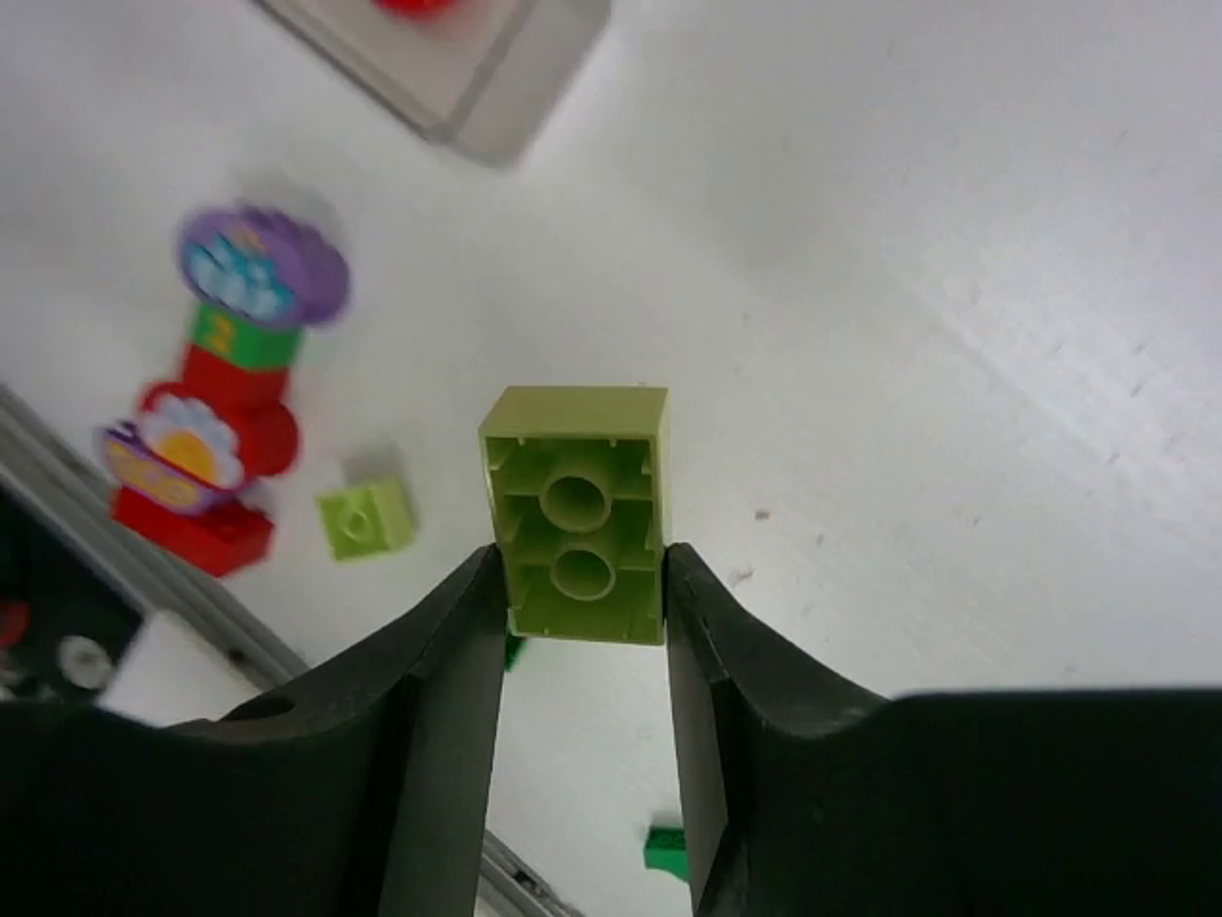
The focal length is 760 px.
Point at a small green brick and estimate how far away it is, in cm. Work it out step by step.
Pixel: (367, 520)
Endpoints: (324, 531), (408, 510)
Size in the image = √((408 − 324)² + (531 − 510)²) = 87 px
Physical size ≈ 3.7 cm
Depth = focal length × physical size ÷ size in the image = 760 × 3.7 ÷ 87 = 32.3 cm
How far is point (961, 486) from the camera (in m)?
0.28
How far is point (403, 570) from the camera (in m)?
0.35
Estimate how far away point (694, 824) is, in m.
0.10
